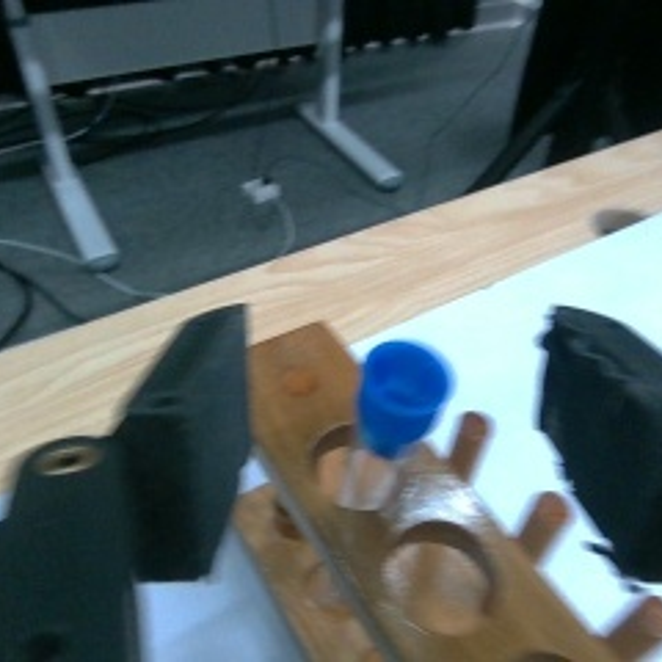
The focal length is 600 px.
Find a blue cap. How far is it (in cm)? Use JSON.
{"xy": [404, 390], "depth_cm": 10.8}
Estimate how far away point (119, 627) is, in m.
0.048
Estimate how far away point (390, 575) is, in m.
0.118
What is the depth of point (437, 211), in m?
0.407
